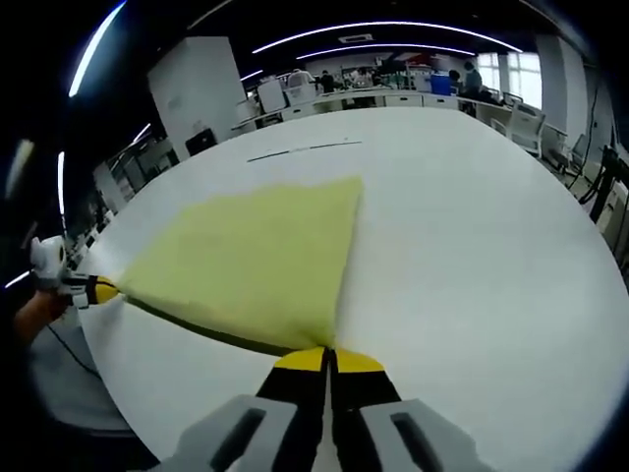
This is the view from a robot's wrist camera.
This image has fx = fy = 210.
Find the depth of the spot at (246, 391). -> The depth is 10.8 cm.
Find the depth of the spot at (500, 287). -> The depth is 11.6 cm.
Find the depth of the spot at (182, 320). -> The depth is 15.7 cm.
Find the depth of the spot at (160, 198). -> The depth is 56.3 cm.
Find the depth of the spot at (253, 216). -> The depth is 24.5 cm.
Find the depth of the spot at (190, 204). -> The depth is 38.2 cm.
